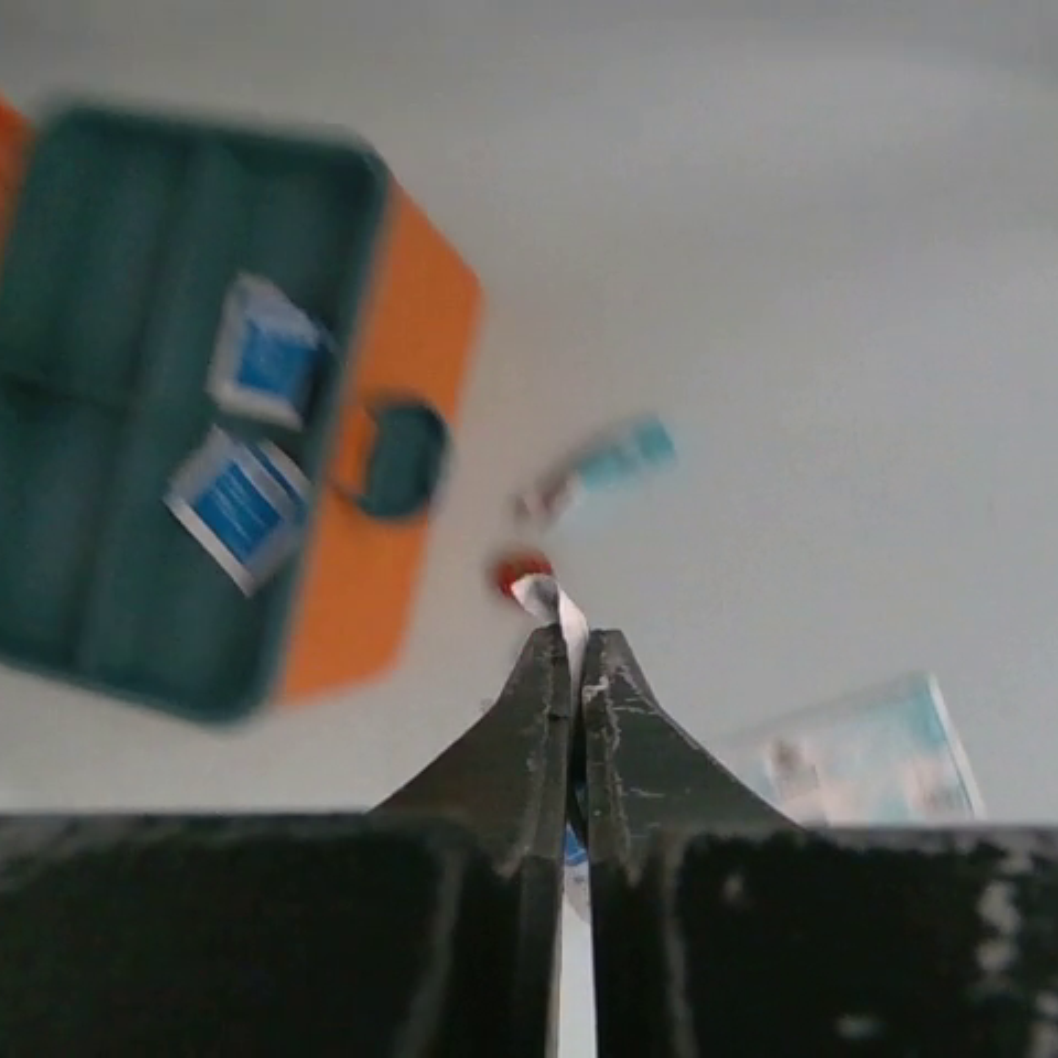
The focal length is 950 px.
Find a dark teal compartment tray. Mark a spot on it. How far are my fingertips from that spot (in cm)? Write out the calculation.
Where the fingertips would meet: at (582, 652), depth ~ 14.9 cm
Dark teal compartment tray: at (76, 589), depth ~ 37.2 cm
Forward = object depth - fingertip depth = 37.2 - 14.9 = 22.3 cm
Right of the fingertips ~ -20.3 cm
Down from the fingertips ~ 0.4 cm
Total distance = sqrt(forward**2 + right**2 + down**2) = sqrt(22.3**2 + (-20.3)**2 + 0.4**2) = 30.2 cm
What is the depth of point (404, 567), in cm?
43.2
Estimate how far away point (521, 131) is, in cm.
45.9
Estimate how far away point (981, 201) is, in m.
0.42
